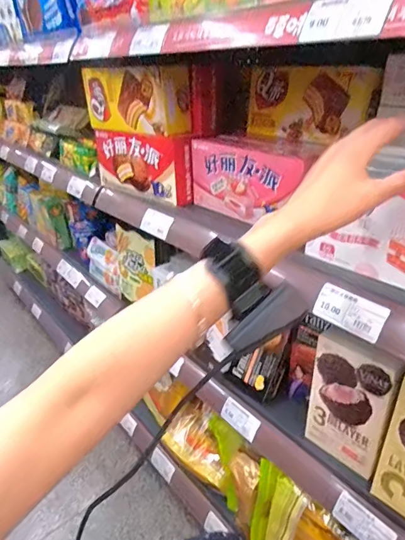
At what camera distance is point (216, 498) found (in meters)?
0.83

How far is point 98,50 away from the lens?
67.8 cm

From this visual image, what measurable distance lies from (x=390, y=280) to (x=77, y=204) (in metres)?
1.00

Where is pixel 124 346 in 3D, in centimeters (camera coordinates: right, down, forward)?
(-5.6, 5.5, 29.4)

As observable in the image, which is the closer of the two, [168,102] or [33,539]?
[168,102]

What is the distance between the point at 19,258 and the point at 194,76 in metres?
1.43

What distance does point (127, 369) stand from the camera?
0.970ft

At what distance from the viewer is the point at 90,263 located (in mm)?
1111

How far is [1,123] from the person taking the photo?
134.6cm

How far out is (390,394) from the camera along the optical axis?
1.628 ft

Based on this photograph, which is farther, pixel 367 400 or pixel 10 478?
pixel 367 400

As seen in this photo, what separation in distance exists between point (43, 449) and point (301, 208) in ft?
0.82

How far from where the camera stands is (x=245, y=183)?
604mm

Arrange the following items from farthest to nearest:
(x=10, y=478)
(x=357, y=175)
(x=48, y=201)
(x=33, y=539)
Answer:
(x=48, y=201)
(x=33, y=539)
(x=357, y=175)
(x=10, y=478)

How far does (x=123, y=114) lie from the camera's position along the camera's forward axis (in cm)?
72.0

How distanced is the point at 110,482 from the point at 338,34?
1.04 metres

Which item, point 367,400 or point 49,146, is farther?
point 49,146

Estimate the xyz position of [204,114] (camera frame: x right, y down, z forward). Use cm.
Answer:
(0.3, -26.3, 69.3)

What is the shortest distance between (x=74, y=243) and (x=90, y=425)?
1039mm

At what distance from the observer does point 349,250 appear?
1.544 ft

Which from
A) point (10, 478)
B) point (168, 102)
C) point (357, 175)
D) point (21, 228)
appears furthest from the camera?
point (21, 228)

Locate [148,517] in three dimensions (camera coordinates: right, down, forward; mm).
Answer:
(-123, 566, 939)

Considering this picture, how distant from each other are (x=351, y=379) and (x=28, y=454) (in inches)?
16.26
